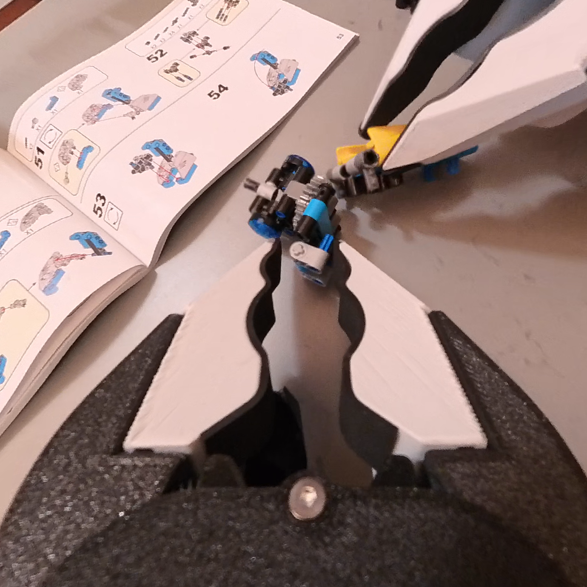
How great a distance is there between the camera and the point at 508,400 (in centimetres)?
7.0

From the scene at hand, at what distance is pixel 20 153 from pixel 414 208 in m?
0.228

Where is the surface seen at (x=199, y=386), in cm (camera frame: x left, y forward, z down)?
(2.0, 7.6, 2.0)

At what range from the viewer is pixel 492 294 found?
0.150 meters

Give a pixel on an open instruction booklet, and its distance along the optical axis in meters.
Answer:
(125, 142), 0.186 meters

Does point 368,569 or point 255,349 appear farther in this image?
point 255,349

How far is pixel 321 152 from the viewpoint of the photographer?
0.599 ft

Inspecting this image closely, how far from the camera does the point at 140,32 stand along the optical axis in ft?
0.726

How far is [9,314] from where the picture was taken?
0.161m

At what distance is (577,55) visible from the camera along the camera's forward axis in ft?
0.257

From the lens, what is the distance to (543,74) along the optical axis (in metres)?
0.084

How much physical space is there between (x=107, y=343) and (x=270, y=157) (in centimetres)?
12.6

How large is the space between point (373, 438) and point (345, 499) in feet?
0.071

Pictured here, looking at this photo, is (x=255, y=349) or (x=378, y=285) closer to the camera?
(x=255, y=349)

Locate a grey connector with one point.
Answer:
[354,171]

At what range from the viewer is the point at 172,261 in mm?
179

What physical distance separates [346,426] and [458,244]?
0.116m

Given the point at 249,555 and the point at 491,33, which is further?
the point at 491,33

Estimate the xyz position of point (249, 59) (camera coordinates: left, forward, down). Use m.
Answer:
(0.026, 0.204, -0.144)
